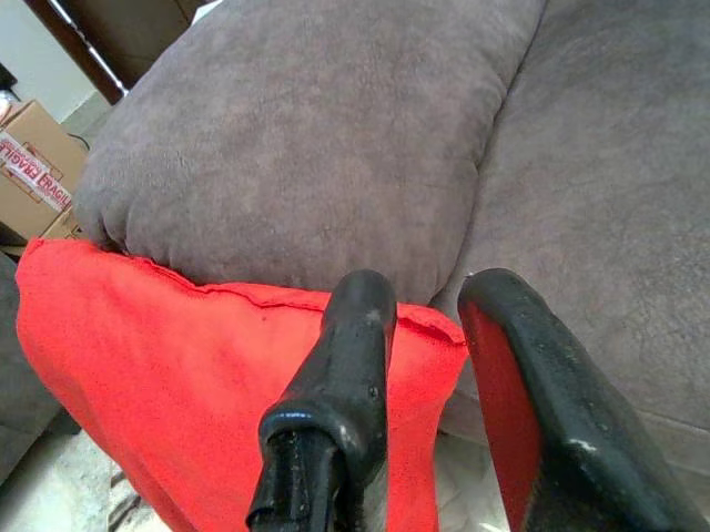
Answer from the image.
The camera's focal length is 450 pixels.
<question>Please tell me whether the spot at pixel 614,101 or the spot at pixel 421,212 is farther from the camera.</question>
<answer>the spot at pixel 614,101</answer>
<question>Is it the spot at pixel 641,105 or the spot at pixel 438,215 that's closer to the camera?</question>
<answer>the spot at pixel 438,215</answer>
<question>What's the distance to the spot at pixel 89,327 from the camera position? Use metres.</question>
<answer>0.273 metres</answer>
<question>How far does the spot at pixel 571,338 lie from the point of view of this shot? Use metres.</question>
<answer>0.071 metres</answer>
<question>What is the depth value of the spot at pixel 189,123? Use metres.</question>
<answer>0.263 metres</answer>
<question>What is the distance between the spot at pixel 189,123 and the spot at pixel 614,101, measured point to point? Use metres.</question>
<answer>0.301 metres</answer>
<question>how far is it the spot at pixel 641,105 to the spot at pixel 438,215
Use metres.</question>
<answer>0.182 metres</answer>
